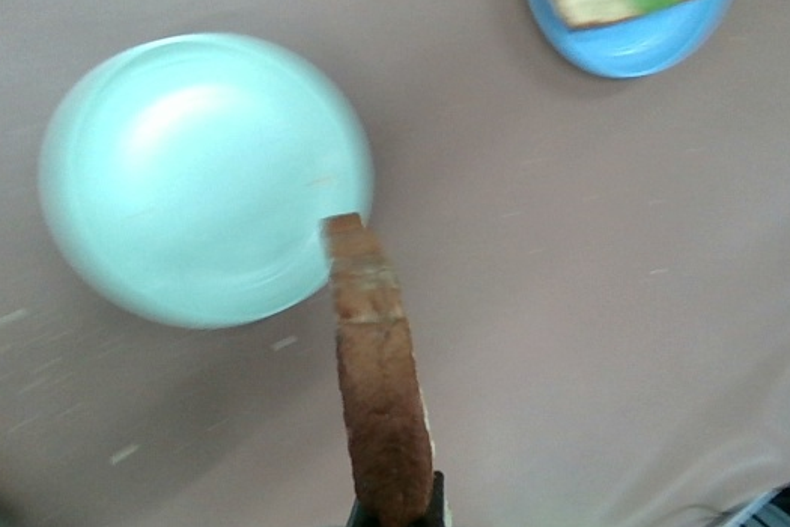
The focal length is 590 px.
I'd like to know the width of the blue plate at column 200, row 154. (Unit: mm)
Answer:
The blue plate at column 200, row 154: about 227 millimetres.
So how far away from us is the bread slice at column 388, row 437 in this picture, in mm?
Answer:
Depth: 121 millimetres.
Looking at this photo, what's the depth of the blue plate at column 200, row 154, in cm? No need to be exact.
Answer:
41 centimetres.
